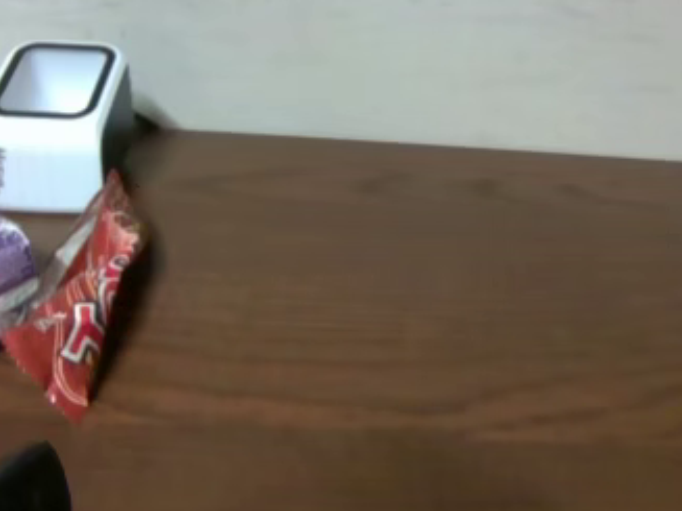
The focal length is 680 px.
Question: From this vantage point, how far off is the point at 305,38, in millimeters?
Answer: 571 mm

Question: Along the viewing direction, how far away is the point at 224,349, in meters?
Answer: 0.370 m

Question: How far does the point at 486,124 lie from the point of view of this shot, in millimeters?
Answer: 600 mm

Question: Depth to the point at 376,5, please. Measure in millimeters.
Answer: 553 mm

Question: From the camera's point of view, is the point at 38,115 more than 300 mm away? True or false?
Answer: true

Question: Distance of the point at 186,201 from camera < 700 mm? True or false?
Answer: true

